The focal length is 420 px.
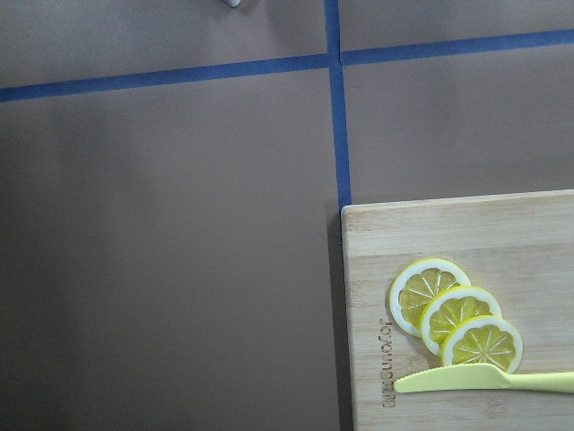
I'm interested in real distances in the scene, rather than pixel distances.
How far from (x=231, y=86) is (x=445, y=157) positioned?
0.166m

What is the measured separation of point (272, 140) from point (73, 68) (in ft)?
0.526

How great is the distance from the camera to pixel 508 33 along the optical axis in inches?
11.61

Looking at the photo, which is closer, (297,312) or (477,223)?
(477,223)

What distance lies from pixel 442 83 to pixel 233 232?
18.9 cm

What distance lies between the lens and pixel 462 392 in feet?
1.023

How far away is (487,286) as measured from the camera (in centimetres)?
30.1

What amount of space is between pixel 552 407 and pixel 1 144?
0.468 metres

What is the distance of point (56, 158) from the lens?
325 mm

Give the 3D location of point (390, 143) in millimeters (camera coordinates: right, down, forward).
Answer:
(76, -55, 309)

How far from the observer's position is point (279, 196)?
1.043ft

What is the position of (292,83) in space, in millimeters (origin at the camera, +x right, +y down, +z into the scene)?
(4, -99, 308)

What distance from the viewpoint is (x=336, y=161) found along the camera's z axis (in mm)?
312

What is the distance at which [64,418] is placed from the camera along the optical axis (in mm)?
349

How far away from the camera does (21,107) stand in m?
0.322

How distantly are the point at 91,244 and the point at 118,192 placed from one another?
48 mm

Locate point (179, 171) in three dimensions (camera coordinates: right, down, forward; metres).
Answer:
(-0.083, -0.036, 0.320)

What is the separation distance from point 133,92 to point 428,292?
10.39 inches

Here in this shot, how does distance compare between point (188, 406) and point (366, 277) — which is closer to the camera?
point (366, 277)

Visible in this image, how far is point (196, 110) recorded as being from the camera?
0.314 meters
